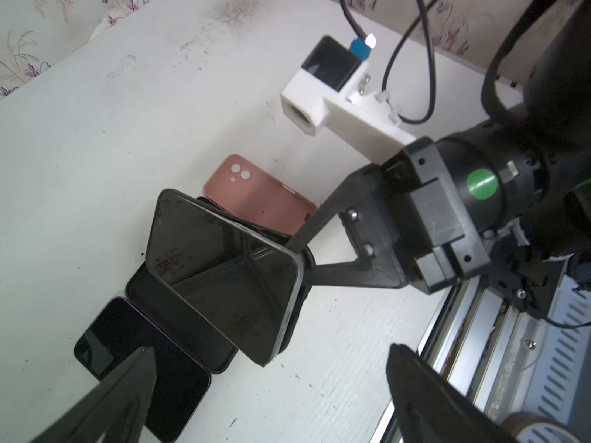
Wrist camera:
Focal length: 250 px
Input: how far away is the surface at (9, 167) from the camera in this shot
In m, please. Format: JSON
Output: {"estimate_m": 0.329}
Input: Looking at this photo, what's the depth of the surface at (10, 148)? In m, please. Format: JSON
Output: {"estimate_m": 0.340}
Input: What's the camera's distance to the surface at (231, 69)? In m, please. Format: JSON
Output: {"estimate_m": 0.425}
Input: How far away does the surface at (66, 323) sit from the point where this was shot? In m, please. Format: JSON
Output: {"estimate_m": 0.266}
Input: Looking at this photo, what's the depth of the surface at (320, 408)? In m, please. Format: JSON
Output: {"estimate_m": 0.265}
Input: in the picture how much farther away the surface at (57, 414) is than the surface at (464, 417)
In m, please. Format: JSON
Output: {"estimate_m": 0.173}
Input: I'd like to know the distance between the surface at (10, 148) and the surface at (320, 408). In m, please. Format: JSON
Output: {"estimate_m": 0.547}
